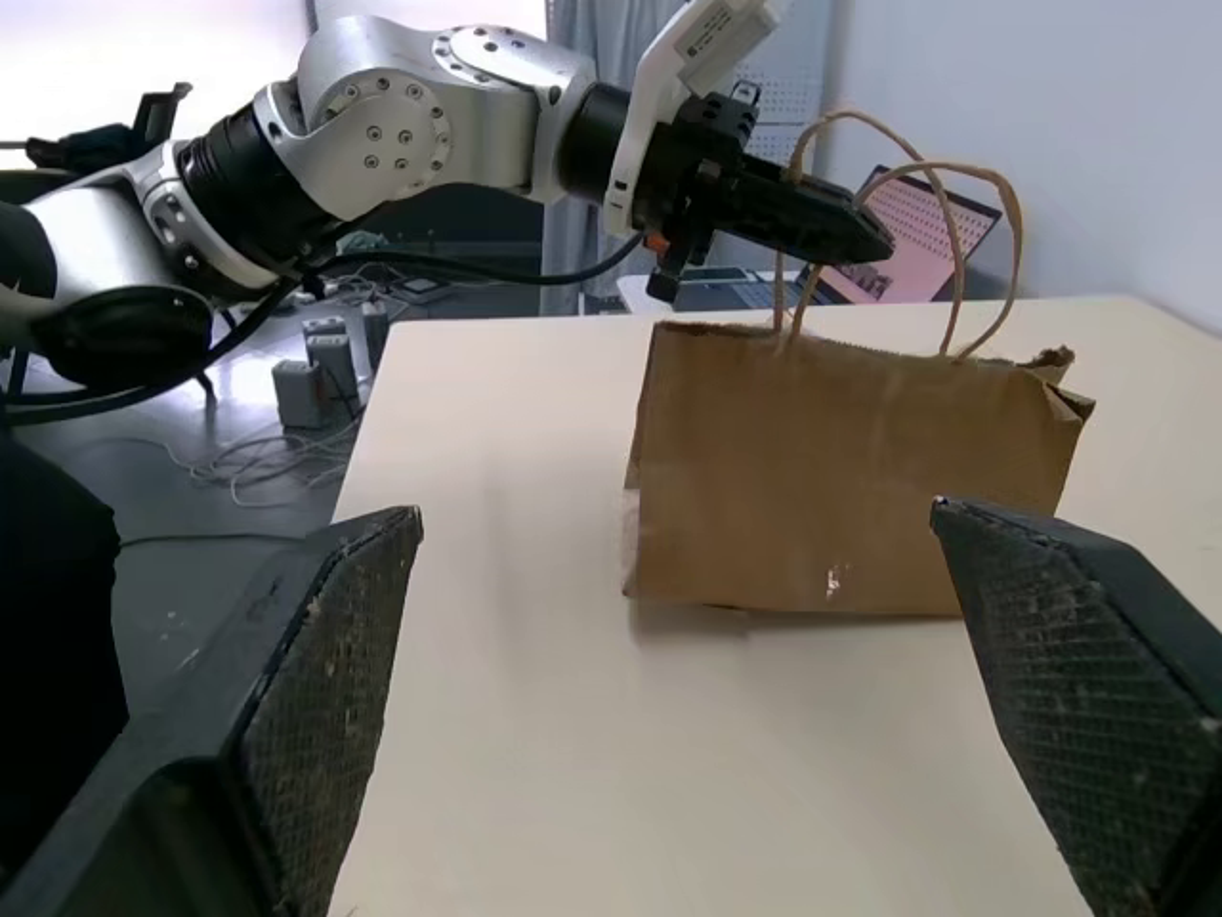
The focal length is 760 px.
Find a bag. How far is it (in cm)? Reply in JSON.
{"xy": [842, 470], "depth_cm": 33.6}
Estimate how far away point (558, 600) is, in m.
0.371
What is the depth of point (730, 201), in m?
0.298
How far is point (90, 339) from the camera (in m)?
0.285
